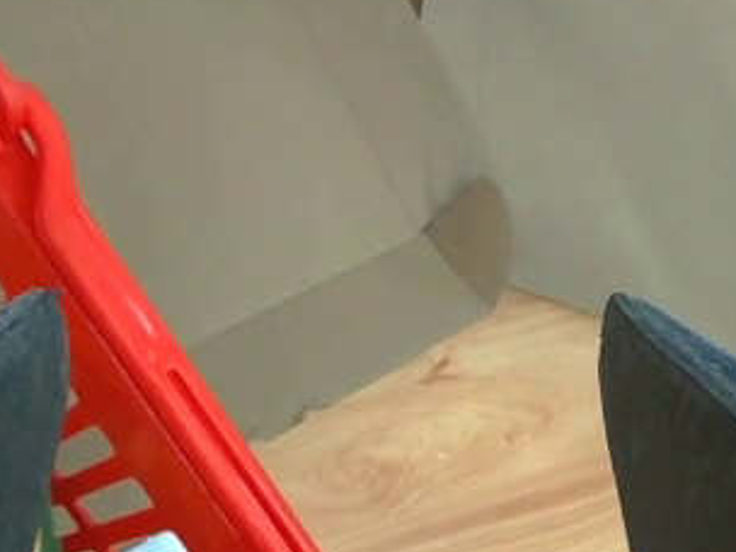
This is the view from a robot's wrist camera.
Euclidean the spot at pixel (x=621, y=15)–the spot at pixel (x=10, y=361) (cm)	67.2
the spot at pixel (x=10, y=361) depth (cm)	12.1
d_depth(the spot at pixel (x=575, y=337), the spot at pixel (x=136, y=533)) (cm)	35.5
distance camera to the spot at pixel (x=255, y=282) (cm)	52.5
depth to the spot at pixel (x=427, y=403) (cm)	55.1
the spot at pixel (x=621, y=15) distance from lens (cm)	72.7
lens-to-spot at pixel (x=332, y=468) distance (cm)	51.5
